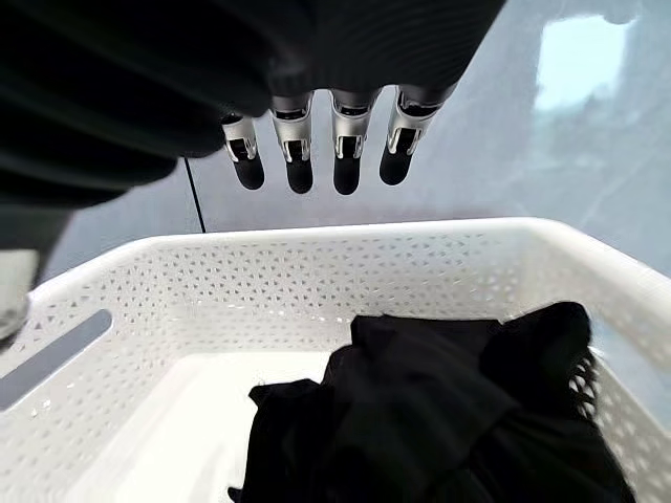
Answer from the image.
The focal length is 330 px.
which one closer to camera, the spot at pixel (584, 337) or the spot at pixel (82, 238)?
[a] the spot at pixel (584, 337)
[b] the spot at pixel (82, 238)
[a] the spot at pixel (584, 337)
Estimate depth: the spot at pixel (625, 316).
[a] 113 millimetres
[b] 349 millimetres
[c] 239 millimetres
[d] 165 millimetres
[d] 165 millimetres
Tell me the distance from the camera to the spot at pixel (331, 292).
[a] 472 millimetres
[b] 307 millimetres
[b] 307 millimetres
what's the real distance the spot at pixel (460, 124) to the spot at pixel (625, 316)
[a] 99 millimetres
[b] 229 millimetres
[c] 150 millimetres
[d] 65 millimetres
[b] 229 millimetres
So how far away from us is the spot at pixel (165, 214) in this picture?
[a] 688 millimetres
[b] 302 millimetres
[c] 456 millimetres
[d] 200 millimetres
[c] 456 millimetres
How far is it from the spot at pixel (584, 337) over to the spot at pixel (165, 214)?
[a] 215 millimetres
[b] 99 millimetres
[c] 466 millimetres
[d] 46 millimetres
[c] 466 millimetres
